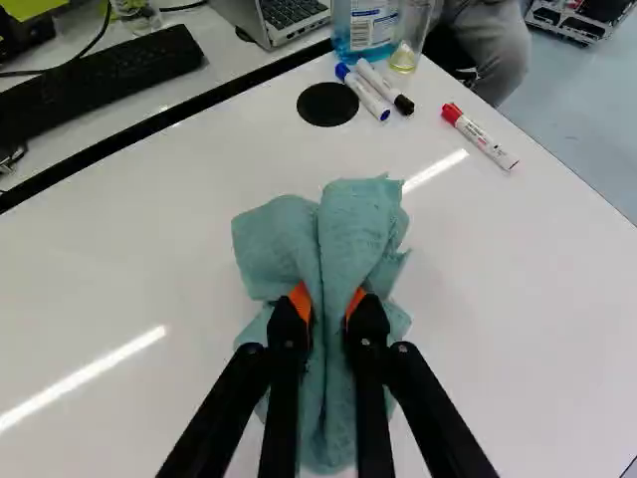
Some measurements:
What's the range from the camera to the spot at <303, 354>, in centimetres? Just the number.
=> 11.5
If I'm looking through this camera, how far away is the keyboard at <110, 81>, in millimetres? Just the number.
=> 331
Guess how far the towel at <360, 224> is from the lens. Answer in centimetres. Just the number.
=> 13.4
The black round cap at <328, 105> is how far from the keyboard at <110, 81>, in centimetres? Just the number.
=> 31.6
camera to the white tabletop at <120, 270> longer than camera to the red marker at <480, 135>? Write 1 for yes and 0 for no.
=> 0
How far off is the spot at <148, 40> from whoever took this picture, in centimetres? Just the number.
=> 36.8
